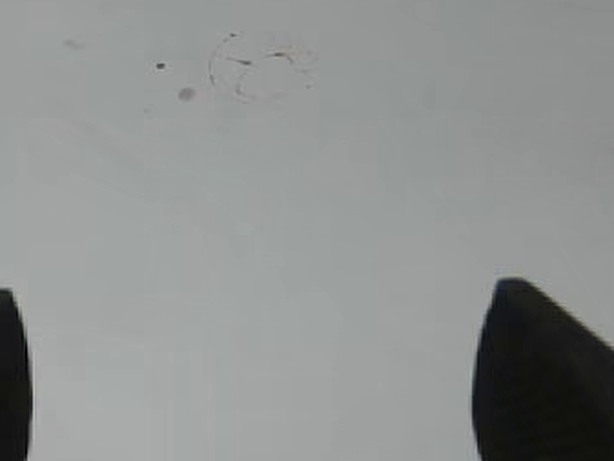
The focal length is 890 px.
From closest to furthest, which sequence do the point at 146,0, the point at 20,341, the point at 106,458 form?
the point at 20,341 → the point at 106,458 → the point at 146,0

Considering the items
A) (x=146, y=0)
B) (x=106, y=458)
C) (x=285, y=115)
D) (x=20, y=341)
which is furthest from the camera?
(x=146, y=0)

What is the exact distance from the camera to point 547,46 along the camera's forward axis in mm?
447

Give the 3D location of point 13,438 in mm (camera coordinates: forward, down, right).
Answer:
(112, 26, -37)

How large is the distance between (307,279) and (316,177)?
5.3 centimetres

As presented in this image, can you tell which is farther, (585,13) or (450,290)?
(585,13)

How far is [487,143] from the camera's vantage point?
417 mm

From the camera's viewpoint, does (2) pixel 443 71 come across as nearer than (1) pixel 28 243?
No

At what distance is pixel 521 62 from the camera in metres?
0.442

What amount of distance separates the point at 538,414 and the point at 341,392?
0.255 meters

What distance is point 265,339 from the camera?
1.203ft

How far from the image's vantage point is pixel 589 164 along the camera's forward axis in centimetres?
40.9

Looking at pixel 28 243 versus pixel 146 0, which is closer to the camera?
pixel 28 243

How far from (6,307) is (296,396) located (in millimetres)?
252

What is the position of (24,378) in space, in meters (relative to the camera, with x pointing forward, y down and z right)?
(0.117, 0.019, -0.037)

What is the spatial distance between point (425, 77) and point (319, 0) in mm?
75

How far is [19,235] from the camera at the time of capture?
0.394 meters

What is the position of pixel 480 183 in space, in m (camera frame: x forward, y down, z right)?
(0.406, -0.022, 0.078)

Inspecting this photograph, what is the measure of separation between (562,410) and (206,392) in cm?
27.0

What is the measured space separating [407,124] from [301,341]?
0.122 meters

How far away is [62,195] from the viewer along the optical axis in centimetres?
40.5

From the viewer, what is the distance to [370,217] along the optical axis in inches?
15.61

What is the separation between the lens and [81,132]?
424 mm
